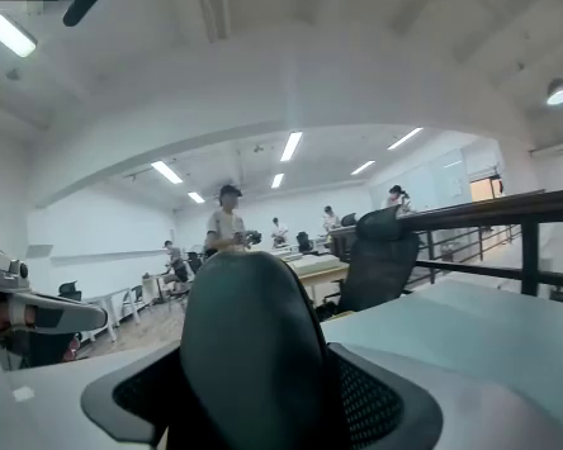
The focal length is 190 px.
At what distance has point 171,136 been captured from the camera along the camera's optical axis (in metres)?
1.586

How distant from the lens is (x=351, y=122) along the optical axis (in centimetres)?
202.8

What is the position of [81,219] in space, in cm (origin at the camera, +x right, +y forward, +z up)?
(-317.1, 212.3, 19.6)

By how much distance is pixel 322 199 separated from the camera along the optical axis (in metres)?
5.846

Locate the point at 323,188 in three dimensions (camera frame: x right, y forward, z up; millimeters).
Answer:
(1308, 5897, 1138)

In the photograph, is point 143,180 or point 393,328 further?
point 143,180

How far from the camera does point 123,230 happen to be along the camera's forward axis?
3.171 m

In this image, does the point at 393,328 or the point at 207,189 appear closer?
the point at 393,328

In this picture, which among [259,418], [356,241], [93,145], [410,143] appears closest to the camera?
[259,418]

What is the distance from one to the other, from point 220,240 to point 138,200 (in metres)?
3.649

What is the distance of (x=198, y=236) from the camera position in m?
5.191

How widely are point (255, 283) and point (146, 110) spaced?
7.697 ft

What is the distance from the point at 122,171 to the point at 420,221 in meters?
2.578

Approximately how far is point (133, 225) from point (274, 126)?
12.319ft

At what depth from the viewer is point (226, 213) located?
6.110 ft

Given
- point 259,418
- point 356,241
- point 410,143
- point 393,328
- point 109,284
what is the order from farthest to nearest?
point 410,143
point 109,284
point 356,241
point 393,328
point 259,418

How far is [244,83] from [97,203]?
3.160m

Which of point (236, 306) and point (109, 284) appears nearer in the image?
point (236, 306)

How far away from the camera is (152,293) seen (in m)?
3.742

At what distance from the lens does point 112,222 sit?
286.0 cm

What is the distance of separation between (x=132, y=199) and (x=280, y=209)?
3882mm

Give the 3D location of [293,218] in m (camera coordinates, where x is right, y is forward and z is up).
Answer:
(0.353, 5.613, 0.188)

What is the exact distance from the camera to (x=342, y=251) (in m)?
1.698
